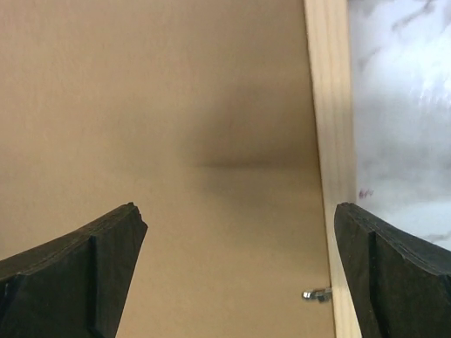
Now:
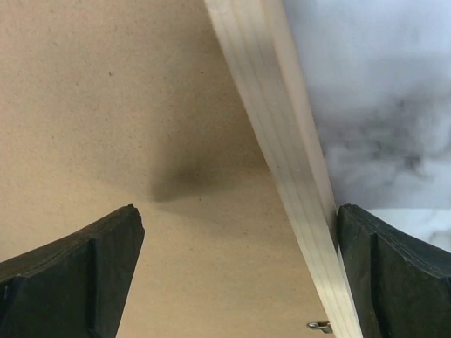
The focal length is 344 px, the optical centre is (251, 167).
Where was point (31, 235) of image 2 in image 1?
[66, 158]
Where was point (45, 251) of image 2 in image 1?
on the gripper
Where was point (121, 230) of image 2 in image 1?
on the gripper
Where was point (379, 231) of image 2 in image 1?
on the gripper
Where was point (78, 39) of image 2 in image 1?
out of view
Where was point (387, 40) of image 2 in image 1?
out of view
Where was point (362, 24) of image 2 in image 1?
out of view
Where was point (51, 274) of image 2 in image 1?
on the gripper
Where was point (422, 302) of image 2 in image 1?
on the gripper
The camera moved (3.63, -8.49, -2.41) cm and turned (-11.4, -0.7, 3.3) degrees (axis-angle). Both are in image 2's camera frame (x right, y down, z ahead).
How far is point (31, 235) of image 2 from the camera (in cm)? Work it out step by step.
Same point in image 1: (66, 158)
Lens distortion: small
Corrected for the turn = (66, 158) rotated by (11.4, 0.7, -3.3) degrees = (65, 99)
Disparity in y = 99 - 235 = -136 px
Pixels from centre = 99 - 167 = -68 px
Depth = (focal length · move down - pixels from centre · move ahead) / disparity = (344 · (-8.49) - (-68) · (-2.41)) / (-136) = (-2920.56 - 163.88) / (-136) = -3084.44 / (-136) = 22.7 cm
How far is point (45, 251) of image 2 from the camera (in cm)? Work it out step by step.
Same point in image 1: it moves with the camera, so can't triangulate
Depth ≈ 9.2 cm
